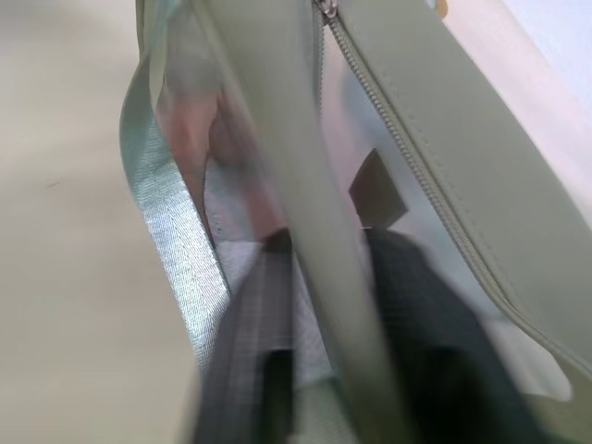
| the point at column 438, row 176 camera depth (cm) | 8 |
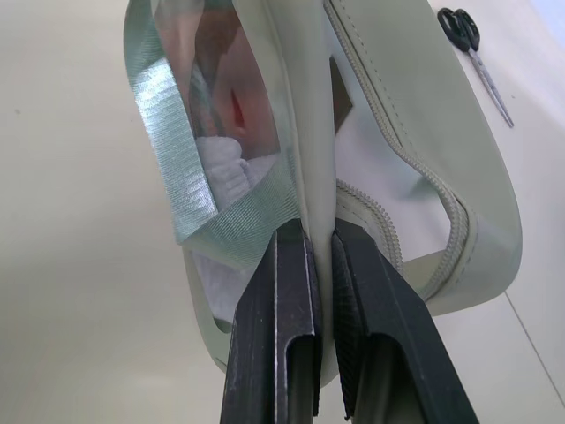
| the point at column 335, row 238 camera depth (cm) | 8 |
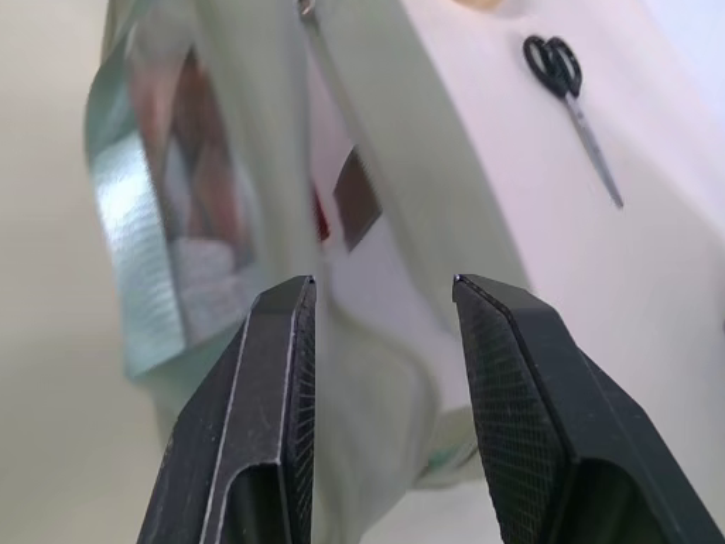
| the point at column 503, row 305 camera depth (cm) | 8 |
